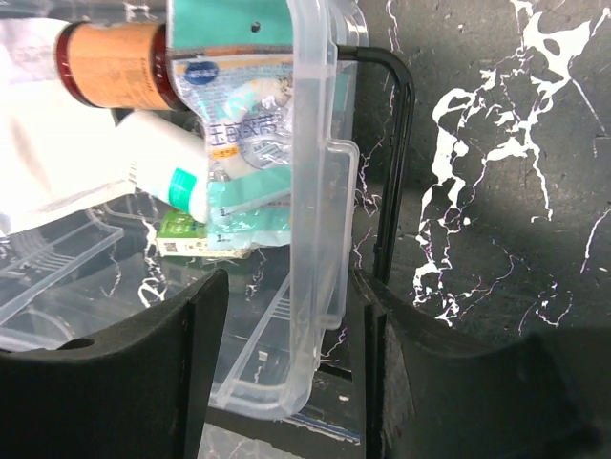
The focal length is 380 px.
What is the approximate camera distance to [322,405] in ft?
1.067

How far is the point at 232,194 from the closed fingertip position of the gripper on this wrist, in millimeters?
55

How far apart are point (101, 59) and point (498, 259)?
0.805 feet

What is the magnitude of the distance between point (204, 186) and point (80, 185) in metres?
0.092

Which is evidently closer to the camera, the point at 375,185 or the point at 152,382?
the point at 152,382

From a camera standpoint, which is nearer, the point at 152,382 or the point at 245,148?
the point at 152,382

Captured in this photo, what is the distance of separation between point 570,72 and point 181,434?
217mm

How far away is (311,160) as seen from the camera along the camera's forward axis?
0.103m

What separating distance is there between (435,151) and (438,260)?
0.227ft

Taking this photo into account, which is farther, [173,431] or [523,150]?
[523,150]

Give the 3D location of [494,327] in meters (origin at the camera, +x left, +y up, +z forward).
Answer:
(-0.124, -0.062, 0.246)

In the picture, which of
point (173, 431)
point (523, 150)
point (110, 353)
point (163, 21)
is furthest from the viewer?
point (163, 21)

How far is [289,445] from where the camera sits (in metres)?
0.359

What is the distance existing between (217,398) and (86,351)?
0.330ft

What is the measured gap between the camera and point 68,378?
4.6 cm

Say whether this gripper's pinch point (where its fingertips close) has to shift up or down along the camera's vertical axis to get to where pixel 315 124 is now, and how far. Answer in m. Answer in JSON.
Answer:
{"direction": "up", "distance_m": 0.045}

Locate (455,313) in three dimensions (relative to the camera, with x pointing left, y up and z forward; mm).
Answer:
(-100, -53, 249)

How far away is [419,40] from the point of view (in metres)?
0.187

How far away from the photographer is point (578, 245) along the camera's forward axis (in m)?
0.209

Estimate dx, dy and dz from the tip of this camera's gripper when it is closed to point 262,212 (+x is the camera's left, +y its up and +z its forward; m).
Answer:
(0.014, 0.027, 0.043)

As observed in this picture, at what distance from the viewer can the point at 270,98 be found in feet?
0.568

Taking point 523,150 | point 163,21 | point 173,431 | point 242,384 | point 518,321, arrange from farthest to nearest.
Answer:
1. point 518,321
2. point 163,21
3. point 523,150
4. point 242,384
5. point 173,431

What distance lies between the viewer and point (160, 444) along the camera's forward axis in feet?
0.256

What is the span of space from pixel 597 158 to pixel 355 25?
14.0 centimetres

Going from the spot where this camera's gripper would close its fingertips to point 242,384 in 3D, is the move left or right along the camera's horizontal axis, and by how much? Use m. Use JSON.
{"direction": "left", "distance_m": 0.019}

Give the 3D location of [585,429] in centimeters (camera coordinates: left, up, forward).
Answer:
(-2.4, -1.7, 3.1)

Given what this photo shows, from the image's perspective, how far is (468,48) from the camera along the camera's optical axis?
0.600ft
